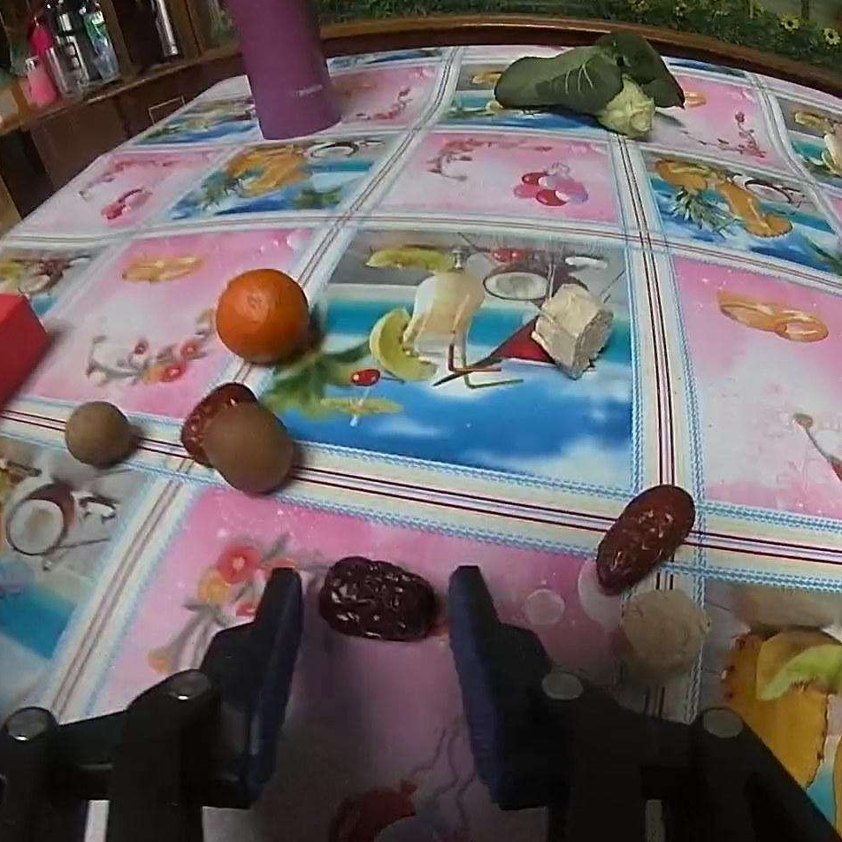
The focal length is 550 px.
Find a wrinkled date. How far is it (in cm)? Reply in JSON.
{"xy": [365, 598], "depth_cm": 11.8}
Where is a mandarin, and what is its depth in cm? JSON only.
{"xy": [262, 314], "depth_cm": 17.9}
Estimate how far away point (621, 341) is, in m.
0.18
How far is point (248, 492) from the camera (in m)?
0.15
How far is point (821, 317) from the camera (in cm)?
17.1
